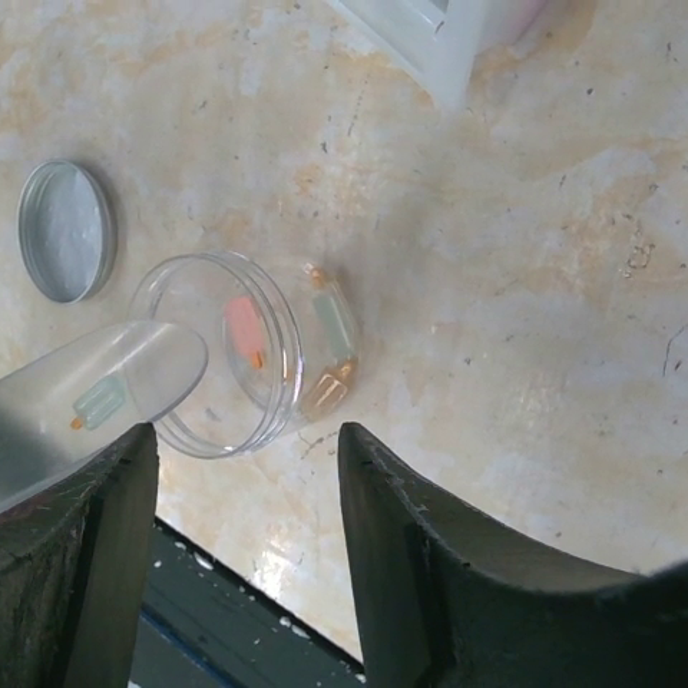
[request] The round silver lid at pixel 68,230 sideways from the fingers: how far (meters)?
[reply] Left: 0.116 meters.
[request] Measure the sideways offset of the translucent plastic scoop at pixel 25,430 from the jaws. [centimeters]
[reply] Left: 8.8 centimeters.
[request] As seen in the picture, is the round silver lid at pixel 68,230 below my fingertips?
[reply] No.
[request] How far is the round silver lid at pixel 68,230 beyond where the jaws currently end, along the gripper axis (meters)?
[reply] 0.221 meters.
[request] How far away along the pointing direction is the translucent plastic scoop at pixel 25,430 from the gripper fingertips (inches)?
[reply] 1.9 inches.
